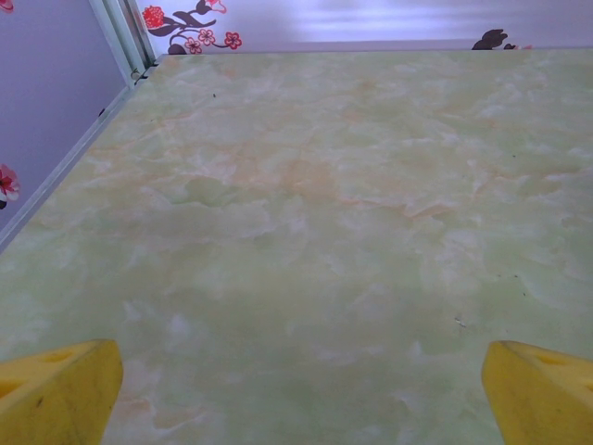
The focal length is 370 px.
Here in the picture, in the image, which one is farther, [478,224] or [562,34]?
[562,34]

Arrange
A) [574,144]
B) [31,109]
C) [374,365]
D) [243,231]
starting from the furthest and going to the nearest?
[31,109] → [574,144] → [243,231] → [374,365]

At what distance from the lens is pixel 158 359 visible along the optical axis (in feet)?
0.566

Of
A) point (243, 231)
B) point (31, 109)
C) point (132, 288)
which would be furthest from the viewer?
point (31, 109)

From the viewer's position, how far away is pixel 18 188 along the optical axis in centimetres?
31.3

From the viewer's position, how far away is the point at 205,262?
0.208 metres

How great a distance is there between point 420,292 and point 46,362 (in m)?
0.160

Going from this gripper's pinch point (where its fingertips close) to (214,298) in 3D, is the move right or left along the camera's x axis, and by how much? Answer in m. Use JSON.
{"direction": "left", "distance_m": 0.045}

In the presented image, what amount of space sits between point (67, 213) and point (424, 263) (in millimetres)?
232

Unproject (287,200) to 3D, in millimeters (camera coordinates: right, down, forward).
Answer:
(-6, -14, 237)

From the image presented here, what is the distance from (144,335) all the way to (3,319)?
0.083 meters

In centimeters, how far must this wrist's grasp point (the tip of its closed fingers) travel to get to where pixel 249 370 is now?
8.3

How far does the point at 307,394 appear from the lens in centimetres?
15.7

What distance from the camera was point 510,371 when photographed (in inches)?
3.22

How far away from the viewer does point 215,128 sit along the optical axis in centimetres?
29.9

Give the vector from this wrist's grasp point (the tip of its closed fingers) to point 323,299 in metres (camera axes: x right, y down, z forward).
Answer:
(0.013, 0.010, 0.092)

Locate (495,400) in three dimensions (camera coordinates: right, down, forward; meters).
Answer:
(0.049, 0.044, 0.089)

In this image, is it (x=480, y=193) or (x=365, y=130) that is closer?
(x=480, y=193)

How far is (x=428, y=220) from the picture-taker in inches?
8.52

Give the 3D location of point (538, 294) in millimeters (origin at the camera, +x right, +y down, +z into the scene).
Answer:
(120, 36, 179)

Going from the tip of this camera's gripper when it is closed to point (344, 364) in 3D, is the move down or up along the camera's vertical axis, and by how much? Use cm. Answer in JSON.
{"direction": "down", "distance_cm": 3.5}

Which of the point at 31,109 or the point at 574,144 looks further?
the point at 31,109

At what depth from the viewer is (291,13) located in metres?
0.392

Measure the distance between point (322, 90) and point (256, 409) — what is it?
265 millimetres

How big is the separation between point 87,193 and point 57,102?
153 millimetres

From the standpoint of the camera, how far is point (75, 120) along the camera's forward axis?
37.1 cm

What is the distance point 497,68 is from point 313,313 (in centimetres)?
29.5
